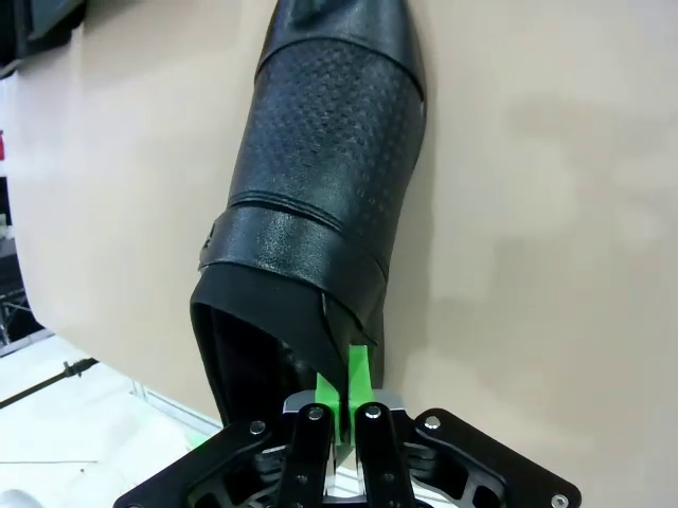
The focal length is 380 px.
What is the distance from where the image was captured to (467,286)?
185mm

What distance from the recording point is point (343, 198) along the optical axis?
0.436ft

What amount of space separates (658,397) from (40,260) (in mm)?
668

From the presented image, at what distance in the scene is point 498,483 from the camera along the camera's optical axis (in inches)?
3.01

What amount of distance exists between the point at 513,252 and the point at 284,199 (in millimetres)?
111

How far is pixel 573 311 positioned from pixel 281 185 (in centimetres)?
14.7

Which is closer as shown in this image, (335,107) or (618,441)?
(335,107)

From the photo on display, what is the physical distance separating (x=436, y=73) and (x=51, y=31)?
1.224 ft

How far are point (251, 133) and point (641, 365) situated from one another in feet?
0.720

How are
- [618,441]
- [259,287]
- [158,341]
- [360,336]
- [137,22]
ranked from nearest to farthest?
[259,287] → [360,336] → [618,441] → [137,22] → [158,341]

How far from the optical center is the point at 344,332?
12.9 centimetres

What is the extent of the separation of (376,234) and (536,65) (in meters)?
0.109

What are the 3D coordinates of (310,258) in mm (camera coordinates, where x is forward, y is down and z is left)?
(124, -1, 9)

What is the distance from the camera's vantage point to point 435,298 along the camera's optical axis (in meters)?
0.194

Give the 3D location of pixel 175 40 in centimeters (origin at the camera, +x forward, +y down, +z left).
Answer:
(22.6, -16.0, 11.8)

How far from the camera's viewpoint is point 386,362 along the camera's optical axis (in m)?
0.218

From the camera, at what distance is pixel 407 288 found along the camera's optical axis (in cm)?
20.0

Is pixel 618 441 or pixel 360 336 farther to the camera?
pixel 618 441

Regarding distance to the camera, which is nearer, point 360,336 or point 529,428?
point 360,336

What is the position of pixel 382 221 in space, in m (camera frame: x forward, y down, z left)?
(0.144, -0.016, -0.017)

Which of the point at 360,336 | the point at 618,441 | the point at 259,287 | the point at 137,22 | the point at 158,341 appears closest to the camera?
the point at 259,287

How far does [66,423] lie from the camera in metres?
0.621

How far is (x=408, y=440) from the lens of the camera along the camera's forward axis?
10.0cm
